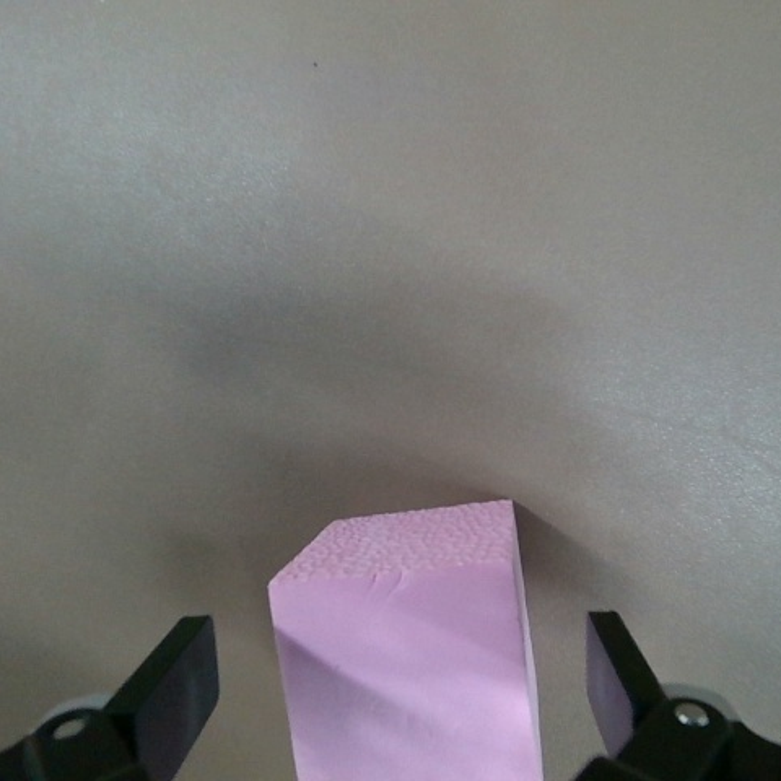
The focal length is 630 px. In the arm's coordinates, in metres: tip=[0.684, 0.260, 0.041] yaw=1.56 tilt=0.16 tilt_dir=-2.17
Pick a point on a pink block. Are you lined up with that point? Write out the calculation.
Pink block: at (410, 653)
Where the gripper would land: (403, 622)
Gap right in the picture: about 0.006 m
Gap up in the picture: about 0.002 m
Picture right, in the arm's axes = (cos(yaw), sin(yaw)) = (cos(1.56), sin(1.56)) = (0.011, 1.000)
Picture up, in the arm's axes = (-sin(yaw), cos(yaw)) = (-1.000, 0.011)
Move = gap right * picture right + gap up * picture up = 0.006 * (0.011, 1.000) + 0.002 * (-1.000, 0.011) = (-0.002, 0.006) m
New position = tip + move = (0.684, 0.260) + (-0.002, 0.006) = (0.682, 0.266) m
Length of the move = sqrt((-0.002)^2 + 0.006^2) = 0.006 m
Lined up (within 0.02 m)? 0.006 < 0.02, so yes
